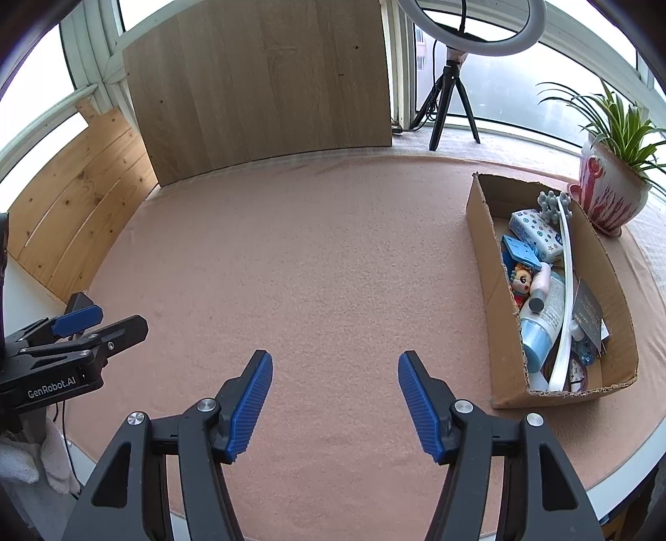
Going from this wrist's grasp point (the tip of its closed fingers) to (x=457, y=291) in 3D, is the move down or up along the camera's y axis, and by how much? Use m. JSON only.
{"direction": "up", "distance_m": 0.034}

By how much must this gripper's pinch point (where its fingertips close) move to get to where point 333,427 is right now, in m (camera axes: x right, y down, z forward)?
(-0.002, 0.077, 0.061)

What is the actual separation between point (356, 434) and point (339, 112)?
1.608 ft

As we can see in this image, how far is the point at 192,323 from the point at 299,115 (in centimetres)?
40.2

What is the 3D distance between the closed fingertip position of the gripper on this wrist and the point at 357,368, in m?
0.096

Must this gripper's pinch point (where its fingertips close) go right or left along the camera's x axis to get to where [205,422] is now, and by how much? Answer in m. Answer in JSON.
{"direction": "left", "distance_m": 0.041}

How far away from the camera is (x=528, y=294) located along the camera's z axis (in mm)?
204

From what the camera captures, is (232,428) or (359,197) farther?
(359,197)

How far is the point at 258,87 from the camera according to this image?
354mm

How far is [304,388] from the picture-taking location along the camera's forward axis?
21.2cm

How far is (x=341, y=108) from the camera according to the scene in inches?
15.29

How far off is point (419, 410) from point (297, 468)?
0.152 metres

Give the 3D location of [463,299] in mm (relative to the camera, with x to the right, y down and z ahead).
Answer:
(131, 11, 239)

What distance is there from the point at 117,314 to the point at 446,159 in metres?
0.603

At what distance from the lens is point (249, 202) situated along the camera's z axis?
37.7cm

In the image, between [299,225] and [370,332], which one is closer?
[370,332]

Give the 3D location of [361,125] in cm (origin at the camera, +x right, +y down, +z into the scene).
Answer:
(5.0, -30.6, 41.0)

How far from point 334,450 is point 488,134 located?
697 mm

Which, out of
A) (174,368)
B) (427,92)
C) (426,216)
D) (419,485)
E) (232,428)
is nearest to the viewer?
(232,428)

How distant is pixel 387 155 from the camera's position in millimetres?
417

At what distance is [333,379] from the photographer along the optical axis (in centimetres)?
21.4

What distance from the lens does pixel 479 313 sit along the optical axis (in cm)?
22.9

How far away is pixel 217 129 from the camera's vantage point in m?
0.412

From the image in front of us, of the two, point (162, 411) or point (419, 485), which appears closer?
point (419, 485)

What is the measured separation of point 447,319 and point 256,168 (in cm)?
42.6

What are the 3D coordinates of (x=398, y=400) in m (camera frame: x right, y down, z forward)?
(0.053, 0.093, 0.196)

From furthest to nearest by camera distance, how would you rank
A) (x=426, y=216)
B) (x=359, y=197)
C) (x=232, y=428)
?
(x=359, y=197)
(x=426, y=216)
(x=232, y=428)
